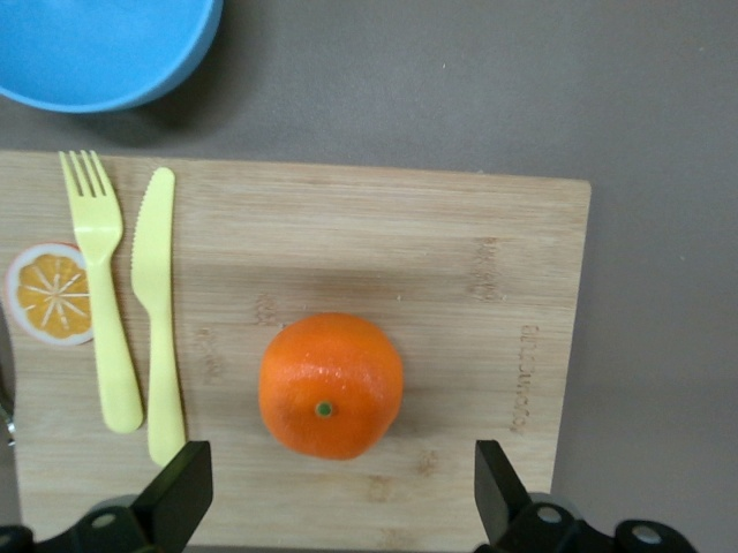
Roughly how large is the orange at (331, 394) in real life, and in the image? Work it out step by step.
Actual size ≈ 7.1 cm
Edge pixels: (331, 312), (331, 459)
Size in pixels = 459 - 312 = 147 px
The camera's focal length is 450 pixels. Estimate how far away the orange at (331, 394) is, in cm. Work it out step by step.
Depth = focal length × actual size / size in pixels = 450 × 7.1 / 147 = 21.7 cm
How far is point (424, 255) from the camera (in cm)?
25.0
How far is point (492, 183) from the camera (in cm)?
24.5
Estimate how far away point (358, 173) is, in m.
0.24
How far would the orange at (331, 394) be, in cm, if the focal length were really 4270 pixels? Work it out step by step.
Depth = focal length × actual size / size in pixels = 4270 × 7.1 / 147 = 206.2 cm
